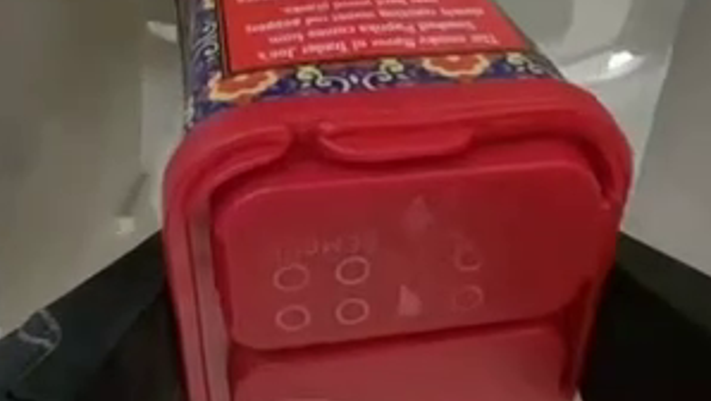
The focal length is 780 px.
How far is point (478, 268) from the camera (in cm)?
8.5
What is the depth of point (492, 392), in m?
0.094
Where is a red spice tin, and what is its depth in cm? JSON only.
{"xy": [387, 270], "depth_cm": 8.4}
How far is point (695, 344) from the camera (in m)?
0.072
